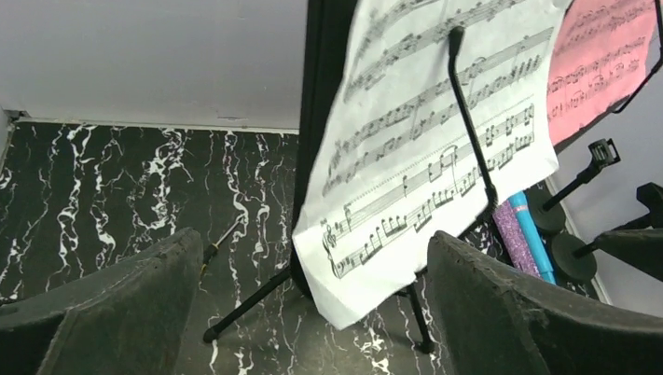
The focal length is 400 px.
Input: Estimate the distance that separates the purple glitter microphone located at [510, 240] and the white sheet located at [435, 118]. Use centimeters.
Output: Approximately 69.1 cm.
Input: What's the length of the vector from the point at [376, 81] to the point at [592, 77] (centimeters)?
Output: Best guess: 27.8 cm.
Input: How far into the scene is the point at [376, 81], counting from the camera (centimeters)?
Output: 15.2 cm from the camera.
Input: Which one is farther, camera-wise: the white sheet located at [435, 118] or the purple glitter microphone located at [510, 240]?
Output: The purple glitter microphone, by depth.
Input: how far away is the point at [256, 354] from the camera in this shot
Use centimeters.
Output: Around 60.7 cm.
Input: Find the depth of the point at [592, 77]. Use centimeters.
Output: The camera is 33.7 cm from the point at [592, 77].
